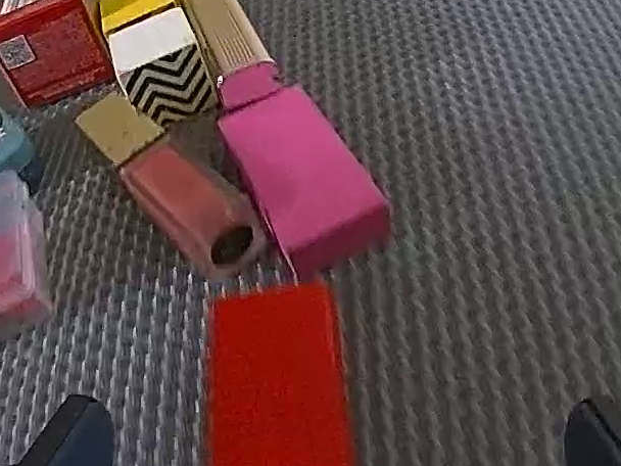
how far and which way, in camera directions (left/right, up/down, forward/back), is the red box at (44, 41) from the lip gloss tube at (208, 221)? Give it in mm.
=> left: 84mm / up: 74mm / forward: 56mm
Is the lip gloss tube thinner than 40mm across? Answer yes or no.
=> yes
